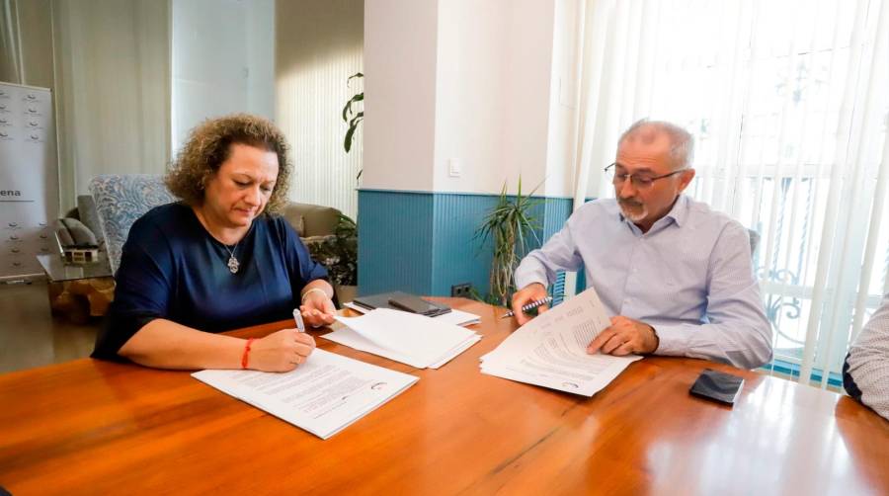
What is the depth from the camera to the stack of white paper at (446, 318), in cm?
121.6
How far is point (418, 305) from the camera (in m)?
1.259
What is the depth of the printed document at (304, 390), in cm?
74.1
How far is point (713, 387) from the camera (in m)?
0.803
